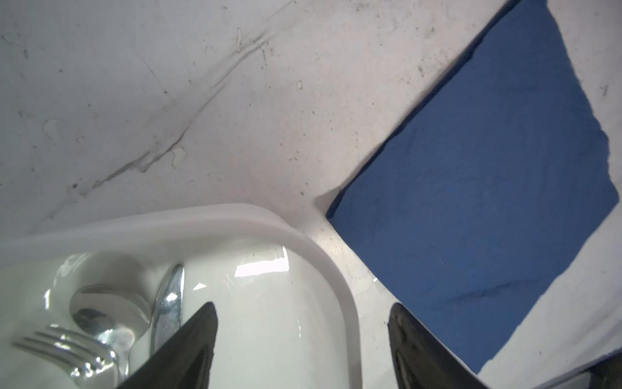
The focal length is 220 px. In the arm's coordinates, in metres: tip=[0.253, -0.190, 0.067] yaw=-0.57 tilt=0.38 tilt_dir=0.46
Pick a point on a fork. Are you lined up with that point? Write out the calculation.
Fork: at (61, 347)
Spot straight below the gripper: (288, 264)
Offset right in the image ≈ -0.128 m
Offset up in the image ≈ -0.032 m
Image right, in the arm's axes = (cos(yaw), sin(yaw)) = (cos(-0.57), sin(-0.57)) = (0.842, -0.540)
Image up, in the arm's axes = (-sin(yaw), cos(yaw)) = (0.540, 0.842)
Move = offset right × image right + offset up × image up = -0.128 × (0.842, -0.540) + (-0.032) × (0.540, 0.842) = (-0.125, 0.042) m
Goal = tip + move = (0.253, -0.190) + (-0.125, 0.042) = (0.128, -0.148) m
Distance to move = √((-0.125)² + 0.042²) = 0.132 m
Lined up (within 0.02 m)? 0.132 ≥ 0.02, so no
